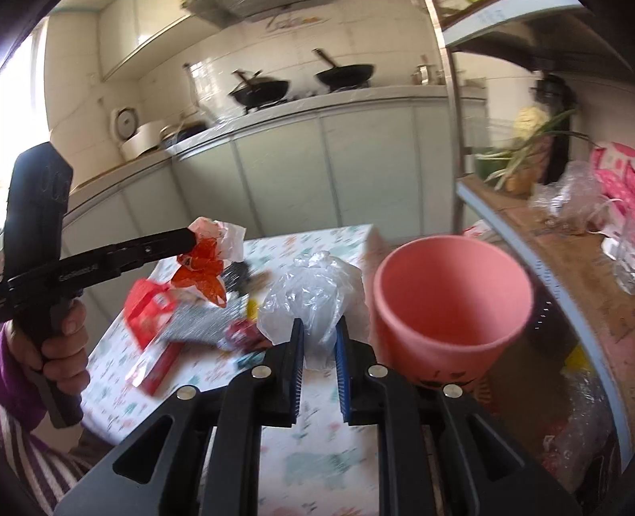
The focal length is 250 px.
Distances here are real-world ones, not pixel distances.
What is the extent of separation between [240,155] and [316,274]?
41.48 inches

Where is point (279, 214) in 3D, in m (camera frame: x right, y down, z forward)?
(-0.182, -0.209, 1.162)

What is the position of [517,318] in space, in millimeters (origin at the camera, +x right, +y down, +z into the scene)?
(261, 78, 237)

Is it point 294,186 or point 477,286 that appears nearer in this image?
point 477,286

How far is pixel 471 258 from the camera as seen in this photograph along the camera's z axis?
0.351 m

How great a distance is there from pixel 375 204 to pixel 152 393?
107.4 cm

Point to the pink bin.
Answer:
(453, 314)

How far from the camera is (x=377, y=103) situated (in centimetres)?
83.7

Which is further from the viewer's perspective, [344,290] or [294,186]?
[294,186]

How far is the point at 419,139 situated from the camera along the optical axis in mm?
897

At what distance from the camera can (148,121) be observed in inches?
54.03

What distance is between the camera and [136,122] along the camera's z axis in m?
1.165

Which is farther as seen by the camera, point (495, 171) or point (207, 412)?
point (495, 171)

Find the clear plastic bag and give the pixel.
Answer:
(313, 294)

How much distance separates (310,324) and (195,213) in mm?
1279

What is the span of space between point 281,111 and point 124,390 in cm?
103.3

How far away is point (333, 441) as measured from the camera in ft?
0.550

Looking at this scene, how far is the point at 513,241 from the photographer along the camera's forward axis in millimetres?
328

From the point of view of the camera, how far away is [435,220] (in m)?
1.101
